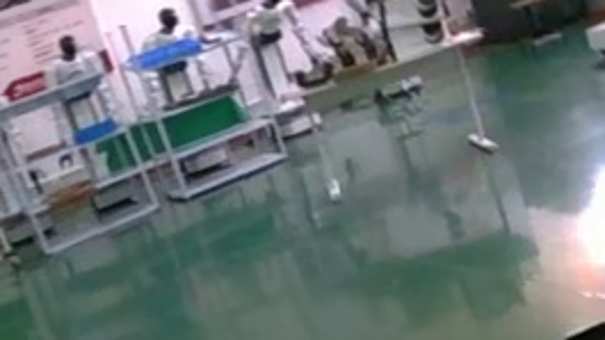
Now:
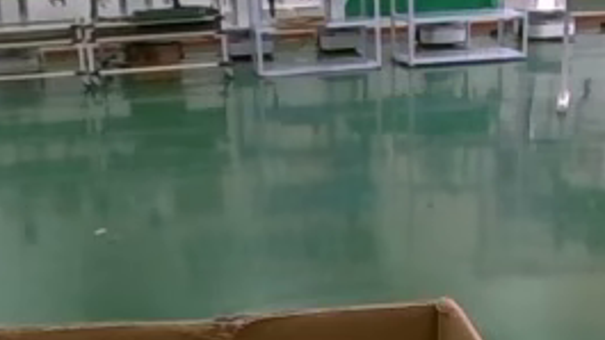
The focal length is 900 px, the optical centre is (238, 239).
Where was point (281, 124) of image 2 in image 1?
[85, 293]
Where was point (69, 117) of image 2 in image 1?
out of view
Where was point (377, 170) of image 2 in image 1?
[191, 312]
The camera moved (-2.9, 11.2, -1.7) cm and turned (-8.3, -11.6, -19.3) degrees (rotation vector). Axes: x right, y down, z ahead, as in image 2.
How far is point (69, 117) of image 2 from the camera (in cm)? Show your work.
Same point in image 1: out of view, so can't triangulate
Estimated depth ≈ 541.8 cm
